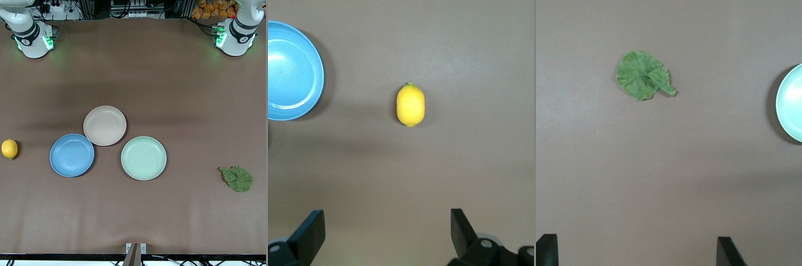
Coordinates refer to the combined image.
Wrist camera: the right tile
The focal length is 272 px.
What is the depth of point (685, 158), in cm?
66.9
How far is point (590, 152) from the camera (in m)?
0.663
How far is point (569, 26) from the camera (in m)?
0.633
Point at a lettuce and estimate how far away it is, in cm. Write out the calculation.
Position in the image: (643, 76)
Opposite edges: (616, 79), (667, 70)
Size in the image = sqrt((667 - 616)^2 + (79 - 70)^2) = 52 px
Physical size: about 12.3 cm
Distance = focal length * physical size / size in the image = 272 * 12.3 / 52 = 64.3 cm
